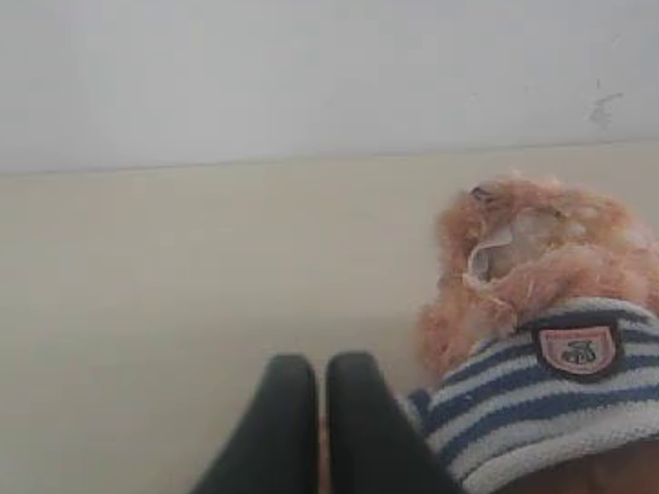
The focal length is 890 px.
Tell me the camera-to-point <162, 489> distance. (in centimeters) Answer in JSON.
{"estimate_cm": 37.1}

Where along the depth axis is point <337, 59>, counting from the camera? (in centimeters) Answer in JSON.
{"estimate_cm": 61.3}

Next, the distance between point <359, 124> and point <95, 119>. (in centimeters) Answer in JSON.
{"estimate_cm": 18.9}

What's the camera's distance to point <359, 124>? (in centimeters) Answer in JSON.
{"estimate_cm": 64.1}

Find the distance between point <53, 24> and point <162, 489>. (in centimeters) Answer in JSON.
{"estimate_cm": 35.3}

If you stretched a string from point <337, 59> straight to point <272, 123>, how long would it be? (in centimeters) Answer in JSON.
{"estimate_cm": 6.7}

